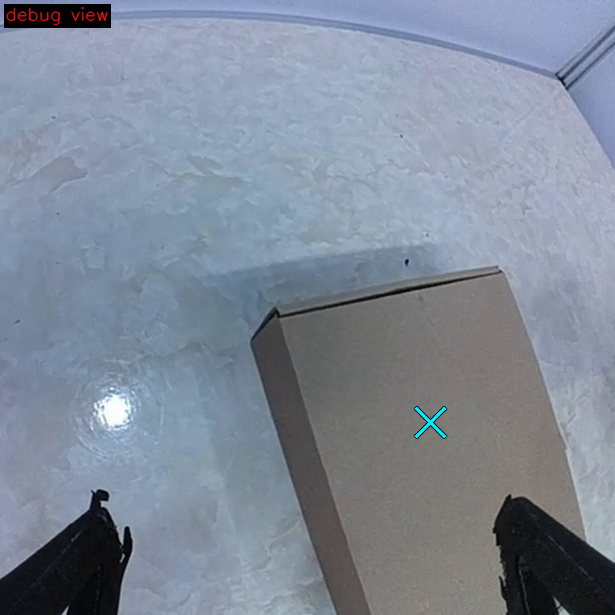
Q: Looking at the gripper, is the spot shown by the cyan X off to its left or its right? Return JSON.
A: {"value": "right"}
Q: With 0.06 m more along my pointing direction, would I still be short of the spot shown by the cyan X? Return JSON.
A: {"value": true}
